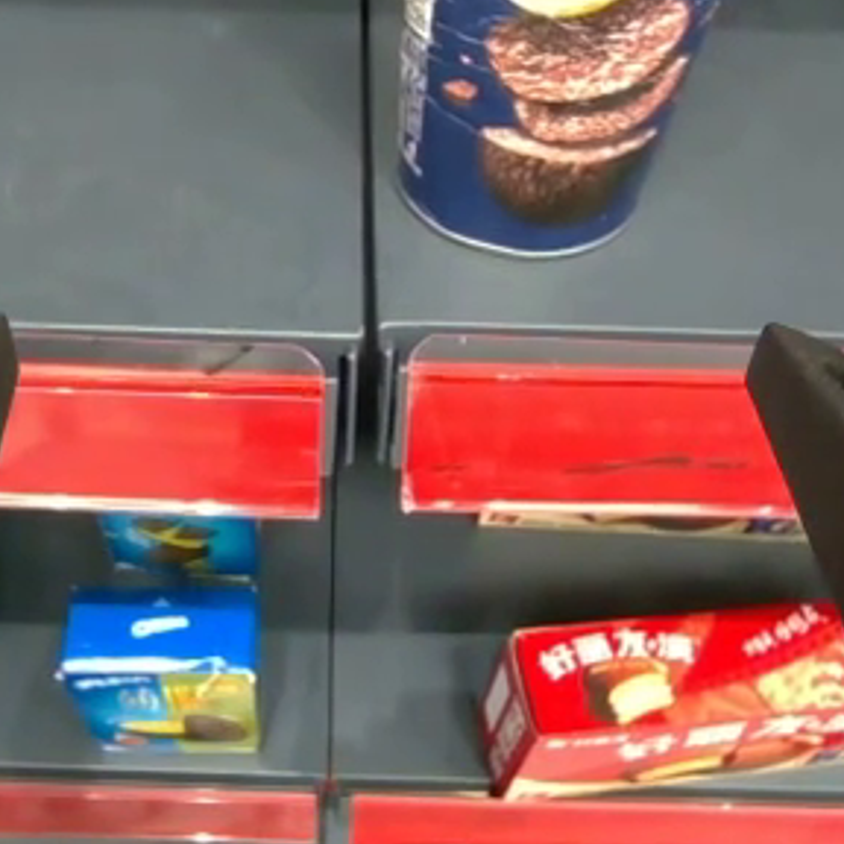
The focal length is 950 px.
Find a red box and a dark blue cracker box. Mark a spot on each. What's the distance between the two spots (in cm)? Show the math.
Red box: at (634, 701), depth ≈ 49.2 cm
Dark blue cracker box: at (159, 663), depth ≈ 47.5 cm
Difference across the image ≈ 24.4 cm
Depth difference = 49.2 - 47.5 = 1.7 cm
Straight-line distance = sqrt(difference across the image^2 + depth difference^2) = sqrt(24.4^2 + 1.7^2) = 24.5 cm
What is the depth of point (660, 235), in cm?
26.8
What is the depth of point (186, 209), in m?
0.266
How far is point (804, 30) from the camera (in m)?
0.322
